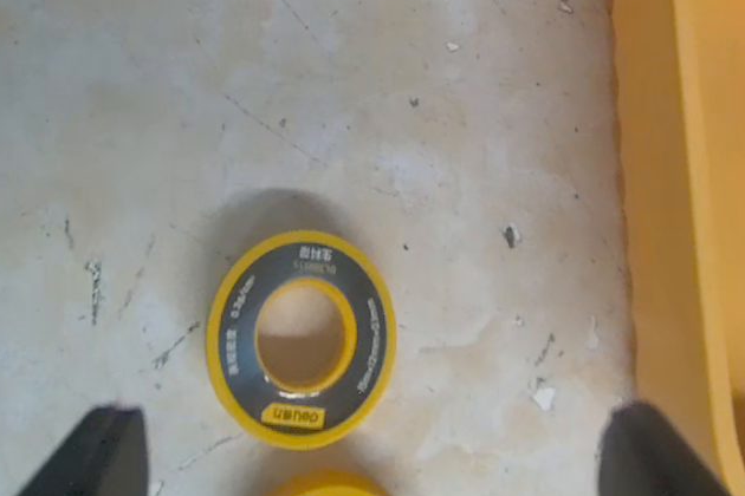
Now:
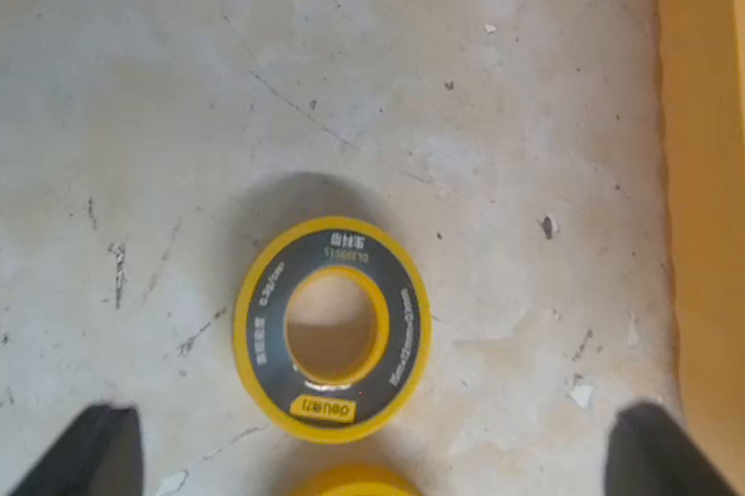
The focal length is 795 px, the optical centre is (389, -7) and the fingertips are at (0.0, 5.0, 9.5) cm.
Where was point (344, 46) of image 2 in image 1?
[312, 66]
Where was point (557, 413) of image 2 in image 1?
[521, 416]
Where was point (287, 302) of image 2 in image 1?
[258, 315]
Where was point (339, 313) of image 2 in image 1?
[308, 324]
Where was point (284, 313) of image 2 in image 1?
[255, 325]
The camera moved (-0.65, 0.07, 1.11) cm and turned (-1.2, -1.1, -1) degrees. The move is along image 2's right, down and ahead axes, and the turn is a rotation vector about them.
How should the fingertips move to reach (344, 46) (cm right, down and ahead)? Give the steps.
In image 1: (312, 66)
Lens distortion: small
With the camera's turn undone = (312, 66) rotated by (1.2, 1.1, 1) degrees = (326, 48)
Disparity in x = 326 - 344 = -18 px
Pixels from centre = 326 - 389 = -63 px
Depth = (focal length · move right - pixels from centre · move ahead) / disparity = (795 · (-0.65) - (-63) · 1.11) / (-18) = (-516.75 - (-69.93)) / (-18) = -446.82 / (-18) = 24.8 cm
Right of the camera = (x - centre x) · depth / focal length = (344 - 389) · 24.8 / 795 = -1.4 cm
Down from the camera = (y - centre y) · depth / focal length = (46 - (-7)) · 24.8 / 795 = 1.7 cm
From the fingertips = (right, down, depth) - fingertips = (-1.4, 1.7, 24.8) - (0.0, 5.0, 9.5) = (-1.4, -3.3, 15.3) cm
Would the fingertips close on that exact spot? no
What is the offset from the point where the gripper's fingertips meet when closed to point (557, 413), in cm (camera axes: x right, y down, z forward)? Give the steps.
In image 1: (521, 416)
Lens distortion: small
With the camera's turn undone = (521, 416) rotated by (1.2, 1.1, 1) degrees = (528, 399)
Disparity in x = 528 - 557 = -29 px
Pixels from centre = 528 - 389 = 139 px
Depth = (focal length · move right - pixels from centre · move ahead) / disparity = (795 · (-0.65) - 139 · 1.11) / (-29) = (-516.75 - 154.29) / (-29) = -671.04 / (-29) = 23.1 cm
Right of the camera ≈ 4.9 cm
Down from the camera ≈ 11.5 cm
From the fingertips = (right, down, depth) - fingertips = (4.9, 11.5, 23.1) - (0.0, 5.0, 9.5) = (4.9, 6.5, 13.6) cm
Would the fingertips close on that exact spot? no
